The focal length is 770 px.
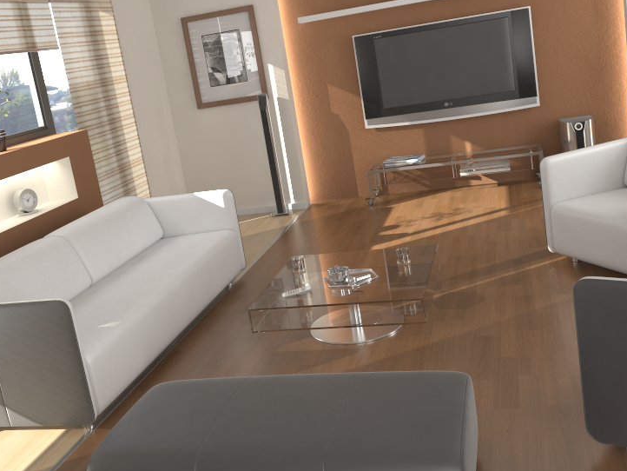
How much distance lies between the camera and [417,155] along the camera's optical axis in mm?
7183

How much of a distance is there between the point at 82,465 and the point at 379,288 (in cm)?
165

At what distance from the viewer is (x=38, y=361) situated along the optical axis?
3.48 m

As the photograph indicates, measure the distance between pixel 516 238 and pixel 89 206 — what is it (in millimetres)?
3160

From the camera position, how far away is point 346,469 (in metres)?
2.40

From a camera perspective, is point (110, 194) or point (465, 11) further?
point (465, 11)

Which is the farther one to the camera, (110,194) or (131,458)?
(110,194)

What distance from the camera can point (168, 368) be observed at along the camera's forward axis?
4164 mm

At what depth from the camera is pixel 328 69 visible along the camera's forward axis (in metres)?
7.37

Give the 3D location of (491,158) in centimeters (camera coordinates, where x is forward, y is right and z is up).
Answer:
(682, 157, 68)

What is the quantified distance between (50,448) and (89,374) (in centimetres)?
37

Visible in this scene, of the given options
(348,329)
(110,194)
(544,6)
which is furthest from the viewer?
(544,6)

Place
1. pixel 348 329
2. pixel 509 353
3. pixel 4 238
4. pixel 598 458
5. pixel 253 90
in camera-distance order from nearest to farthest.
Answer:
pixel 598 458
pixel 509 353
pixel 348 329
pixel 4 238
pixel 253 90

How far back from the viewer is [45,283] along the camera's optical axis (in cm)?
419

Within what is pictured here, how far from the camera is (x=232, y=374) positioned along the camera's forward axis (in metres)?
3.96

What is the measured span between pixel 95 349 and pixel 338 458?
5.23 ft

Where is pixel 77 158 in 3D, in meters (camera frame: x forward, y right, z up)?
(5.70, -1.77, 0.58)

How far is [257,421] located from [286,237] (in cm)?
391

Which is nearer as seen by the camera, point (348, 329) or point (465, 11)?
point (348, 329)

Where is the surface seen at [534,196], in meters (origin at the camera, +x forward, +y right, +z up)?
(6.55, 1.86, 0.33)

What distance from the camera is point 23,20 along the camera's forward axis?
5319 millimetres

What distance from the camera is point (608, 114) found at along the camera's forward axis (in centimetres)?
691

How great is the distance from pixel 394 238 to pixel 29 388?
10.4ft
